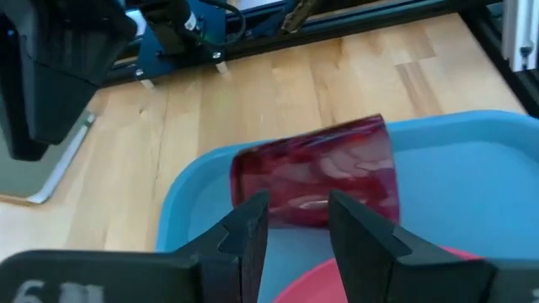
From the fingertips, the distance to the maroon cup seen at (320,176) comes to 6.7 cm.
